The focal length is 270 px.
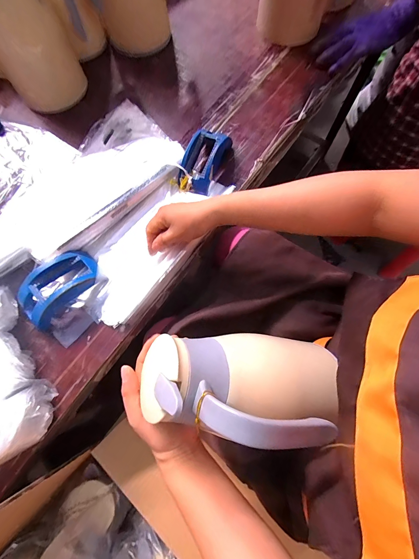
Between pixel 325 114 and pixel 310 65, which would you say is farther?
pixel 325 114

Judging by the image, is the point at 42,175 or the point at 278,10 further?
the point at 278,10

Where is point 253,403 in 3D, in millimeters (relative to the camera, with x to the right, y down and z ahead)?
(45, 129, 281)

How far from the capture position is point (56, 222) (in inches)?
19.29

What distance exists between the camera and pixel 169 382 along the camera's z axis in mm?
245

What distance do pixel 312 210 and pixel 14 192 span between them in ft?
1.73

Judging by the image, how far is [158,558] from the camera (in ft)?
1.50

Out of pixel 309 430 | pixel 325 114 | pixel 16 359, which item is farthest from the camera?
pixel 325 114

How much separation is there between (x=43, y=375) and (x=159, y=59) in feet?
2.17

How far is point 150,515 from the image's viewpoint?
456 mm

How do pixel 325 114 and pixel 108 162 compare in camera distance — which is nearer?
pixel 108 162

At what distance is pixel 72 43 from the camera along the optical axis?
543 millimetres

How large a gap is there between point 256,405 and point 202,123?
532 millimetres

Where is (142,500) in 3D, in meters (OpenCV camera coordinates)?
(-0.117, 0.383, 0.469)

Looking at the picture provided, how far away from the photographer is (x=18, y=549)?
43.9 centimetres

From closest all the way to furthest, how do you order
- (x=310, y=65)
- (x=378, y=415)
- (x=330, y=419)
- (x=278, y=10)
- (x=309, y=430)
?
(x=378, y=415), (x=309, y=430), (x=330, y=419), (x=310, y=65), (x=278, y=10)

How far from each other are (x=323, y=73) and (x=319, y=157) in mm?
773

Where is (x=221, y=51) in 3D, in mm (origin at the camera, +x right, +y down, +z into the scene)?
(27, -535, 633)

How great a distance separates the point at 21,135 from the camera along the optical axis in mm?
541

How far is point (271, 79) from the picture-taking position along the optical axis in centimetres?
58.0

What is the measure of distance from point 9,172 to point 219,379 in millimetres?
553

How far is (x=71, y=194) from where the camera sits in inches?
19.97

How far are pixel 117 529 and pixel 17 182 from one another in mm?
686
